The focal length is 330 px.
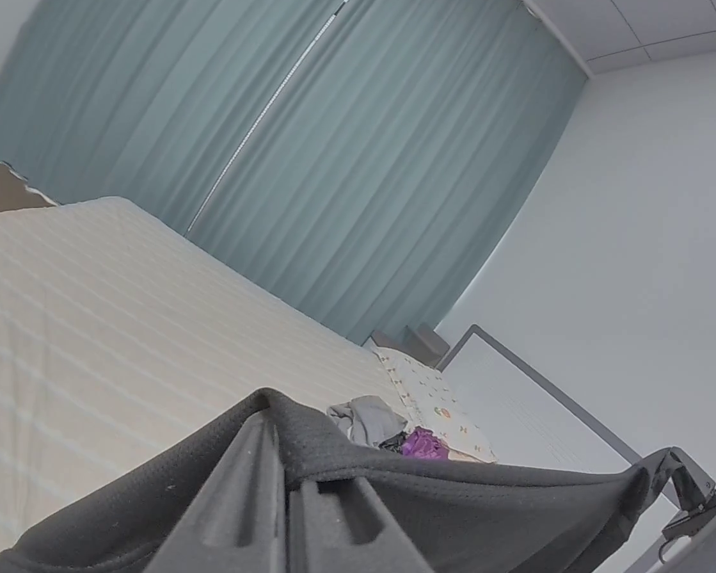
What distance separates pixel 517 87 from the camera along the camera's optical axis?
1.904 m

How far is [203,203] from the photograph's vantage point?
1621 millimetres

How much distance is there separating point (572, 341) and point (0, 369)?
187.9 cm

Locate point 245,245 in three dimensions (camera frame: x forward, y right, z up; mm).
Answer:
(1763, -624, 225)

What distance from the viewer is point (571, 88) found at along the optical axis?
2.009m

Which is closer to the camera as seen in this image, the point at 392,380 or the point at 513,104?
the point at 392,380

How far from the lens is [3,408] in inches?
10.88

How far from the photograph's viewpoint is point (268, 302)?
1424 millimetres

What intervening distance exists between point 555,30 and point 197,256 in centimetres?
275.7

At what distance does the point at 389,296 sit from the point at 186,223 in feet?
4.275

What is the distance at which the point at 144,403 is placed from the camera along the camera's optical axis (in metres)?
0.503

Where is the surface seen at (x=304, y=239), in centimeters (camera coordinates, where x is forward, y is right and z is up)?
(184.5, -29.7, 26.3)

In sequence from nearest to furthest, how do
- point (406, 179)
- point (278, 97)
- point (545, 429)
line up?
point (545, 429), point (278, 97), point (406, 179)

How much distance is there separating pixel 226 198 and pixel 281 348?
0.979m

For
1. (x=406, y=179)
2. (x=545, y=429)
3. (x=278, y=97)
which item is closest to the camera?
(x=545, y=429)

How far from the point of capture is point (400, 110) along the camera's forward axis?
175.3 centimetres

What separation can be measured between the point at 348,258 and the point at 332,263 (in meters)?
0.098

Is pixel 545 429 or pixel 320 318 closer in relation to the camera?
pixel 545 429

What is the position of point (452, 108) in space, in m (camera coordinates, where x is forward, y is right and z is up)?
(1.833, 0.607, 1.045)

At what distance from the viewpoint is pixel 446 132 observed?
1870 mm

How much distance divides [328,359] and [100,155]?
1615mm

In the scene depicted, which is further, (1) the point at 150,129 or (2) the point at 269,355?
(1) the point at 150,129

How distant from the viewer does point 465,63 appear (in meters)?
1.767
